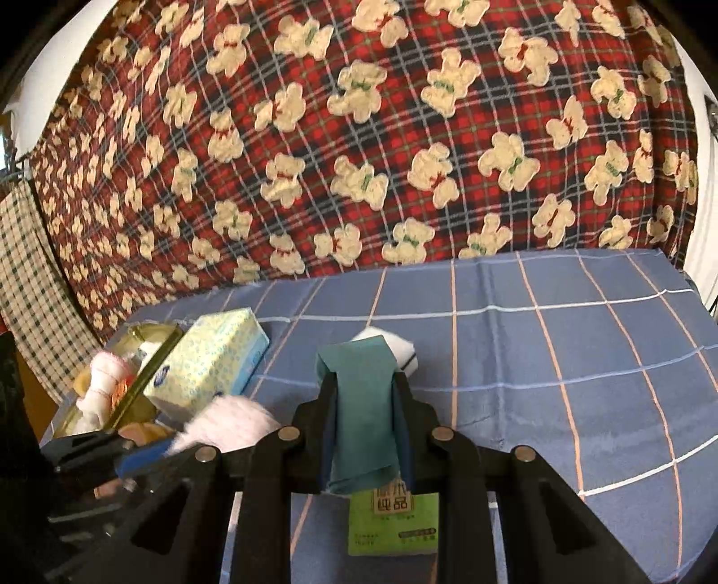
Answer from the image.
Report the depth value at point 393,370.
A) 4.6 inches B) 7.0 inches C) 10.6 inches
A
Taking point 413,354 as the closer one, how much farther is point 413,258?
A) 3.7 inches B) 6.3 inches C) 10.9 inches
B
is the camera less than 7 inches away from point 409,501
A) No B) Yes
B
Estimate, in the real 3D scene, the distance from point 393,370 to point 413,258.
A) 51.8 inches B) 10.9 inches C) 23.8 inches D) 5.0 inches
B
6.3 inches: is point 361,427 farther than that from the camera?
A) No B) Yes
A
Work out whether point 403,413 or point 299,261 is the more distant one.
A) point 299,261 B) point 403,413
A
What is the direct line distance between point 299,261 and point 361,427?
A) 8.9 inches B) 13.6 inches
B
